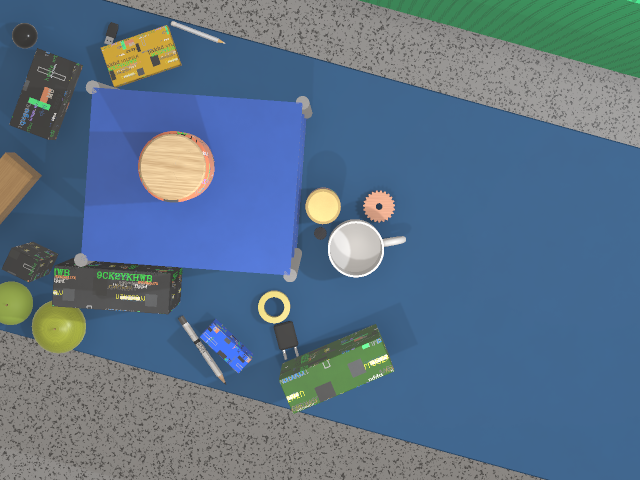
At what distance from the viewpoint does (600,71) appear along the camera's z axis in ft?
11.97

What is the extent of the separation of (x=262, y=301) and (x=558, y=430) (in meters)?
0.51

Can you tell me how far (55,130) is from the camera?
2737mm

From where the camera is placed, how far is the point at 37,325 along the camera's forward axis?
2.72 meters

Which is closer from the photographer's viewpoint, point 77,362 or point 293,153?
point 293,153

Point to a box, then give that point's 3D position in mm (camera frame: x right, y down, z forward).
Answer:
(29, 261), at (-427, 32, 2593)

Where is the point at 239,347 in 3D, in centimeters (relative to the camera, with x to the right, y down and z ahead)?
(-12.4, 16.6, 272.3)

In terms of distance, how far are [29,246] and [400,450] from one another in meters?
1.24

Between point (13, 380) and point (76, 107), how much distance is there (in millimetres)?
1070

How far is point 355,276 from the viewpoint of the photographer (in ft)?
8.86

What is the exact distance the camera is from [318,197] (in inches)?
104.14

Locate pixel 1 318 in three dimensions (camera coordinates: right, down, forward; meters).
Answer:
(-0.494, 0.122, 2.735)

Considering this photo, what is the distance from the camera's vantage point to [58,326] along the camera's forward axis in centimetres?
271.3

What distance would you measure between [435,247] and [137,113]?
2.274 ft

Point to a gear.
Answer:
(383, 210)

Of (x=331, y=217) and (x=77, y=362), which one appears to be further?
(x=77, y=362)

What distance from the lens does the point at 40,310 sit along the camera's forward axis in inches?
107.53

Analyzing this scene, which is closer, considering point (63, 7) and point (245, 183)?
point (245, 183)

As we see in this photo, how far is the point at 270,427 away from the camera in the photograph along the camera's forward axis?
3.69 metres
